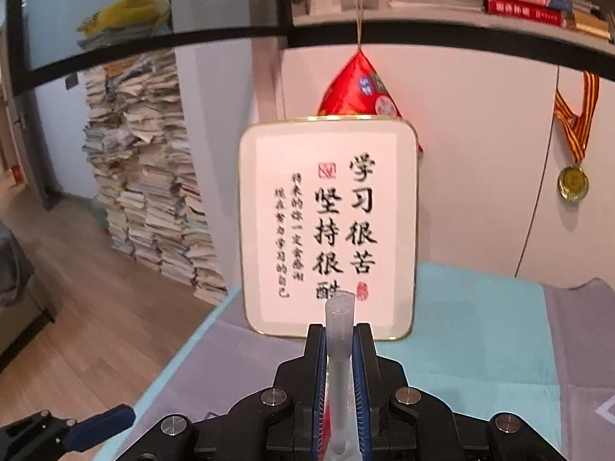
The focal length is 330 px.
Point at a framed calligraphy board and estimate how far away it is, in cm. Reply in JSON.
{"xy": [327, 189], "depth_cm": 33.5}
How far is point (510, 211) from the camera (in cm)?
55.6
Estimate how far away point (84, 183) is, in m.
1.937
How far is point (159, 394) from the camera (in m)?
0.294
